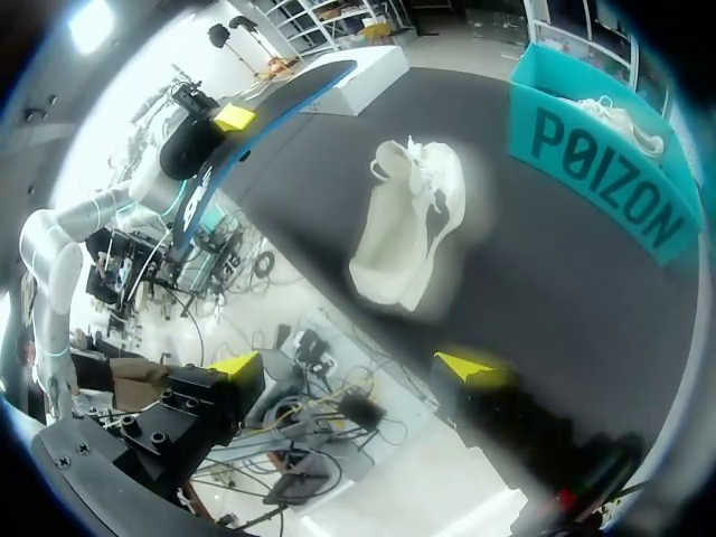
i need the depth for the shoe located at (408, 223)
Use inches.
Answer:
Depth: 10.7 in.
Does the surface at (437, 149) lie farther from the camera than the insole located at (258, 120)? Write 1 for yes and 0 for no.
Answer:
1
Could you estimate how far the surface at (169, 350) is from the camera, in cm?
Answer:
Around 200.2 cm.
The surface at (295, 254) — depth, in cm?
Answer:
Somewhere near 46.2 cm.
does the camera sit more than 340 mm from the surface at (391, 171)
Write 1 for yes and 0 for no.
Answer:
0
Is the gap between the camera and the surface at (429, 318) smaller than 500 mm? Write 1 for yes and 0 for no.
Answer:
1
